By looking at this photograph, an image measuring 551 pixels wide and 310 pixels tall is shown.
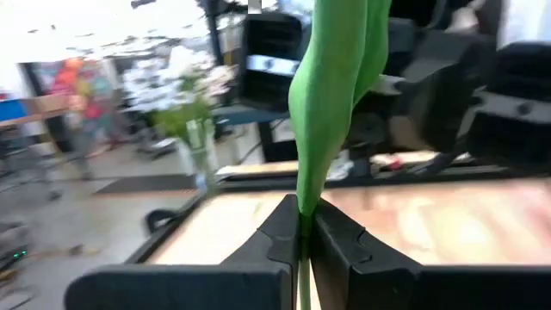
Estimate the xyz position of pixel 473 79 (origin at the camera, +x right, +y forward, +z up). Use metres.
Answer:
(0.098, 0.138, 0.039)

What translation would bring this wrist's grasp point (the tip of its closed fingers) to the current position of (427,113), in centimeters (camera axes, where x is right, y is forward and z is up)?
(6.9, 3.6, 4.2)

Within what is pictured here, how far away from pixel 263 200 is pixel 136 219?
88.70 inches

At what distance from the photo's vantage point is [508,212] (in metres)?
0.432

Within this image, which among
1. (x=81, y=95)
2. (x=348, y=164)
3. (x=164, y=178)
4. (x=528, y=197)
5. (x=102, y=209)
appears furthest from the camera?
(x=81, y=95)

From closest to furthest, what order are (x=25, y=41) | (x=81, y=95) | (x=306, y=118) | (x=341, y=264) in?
(x=341, y=264), (x=306, y=118), (x=25, y=41), (x=81, y=95)

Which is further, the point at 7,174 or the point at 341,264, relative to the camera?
the point at 7,174

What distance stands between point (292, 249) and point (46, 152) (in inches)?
189.87

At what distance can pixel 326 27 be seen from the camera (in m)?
0.074

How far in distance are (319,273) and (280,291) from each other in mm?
51

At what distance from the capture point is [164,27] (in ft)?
13.825

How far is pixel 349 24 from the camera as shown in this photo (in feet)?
0.241

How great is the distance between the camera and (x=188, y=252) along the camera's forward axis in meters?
0.474

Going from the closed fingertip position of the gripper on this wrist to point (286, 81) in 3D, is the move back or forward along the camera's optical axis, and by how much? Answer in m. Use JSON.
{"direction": "forward", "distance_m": 0.070}

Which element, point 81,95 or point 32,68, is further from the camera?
point 81,95

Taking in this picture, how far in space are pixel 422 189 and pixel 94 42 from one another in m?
5.373

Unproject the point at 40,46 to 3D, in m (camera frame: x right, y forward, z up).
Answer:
(-3.542, 4.107, 1.659)

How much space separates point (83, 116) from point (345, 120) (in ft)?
18.956

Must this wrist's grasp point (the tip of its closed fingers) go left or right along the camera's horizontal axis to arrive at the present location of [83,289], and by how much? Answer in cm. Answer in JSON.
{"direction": "left", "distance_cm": 3.5}

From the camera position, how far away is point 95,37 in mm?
4386

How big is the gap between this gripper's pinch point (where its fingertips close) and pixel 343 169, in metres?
0.541

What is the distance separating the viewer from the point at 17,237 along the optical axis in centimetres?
244.8

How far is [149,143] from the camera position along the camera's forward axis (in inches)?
171.32

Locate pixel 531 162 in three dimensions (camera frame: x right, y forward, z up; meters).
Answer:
(0.132, 0.143, -0.002)

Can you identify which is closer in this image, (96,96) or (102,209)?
(102,209)

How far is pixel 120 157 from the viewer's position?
4.558 m

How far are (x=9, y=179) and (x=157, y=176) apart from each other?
1.934 m
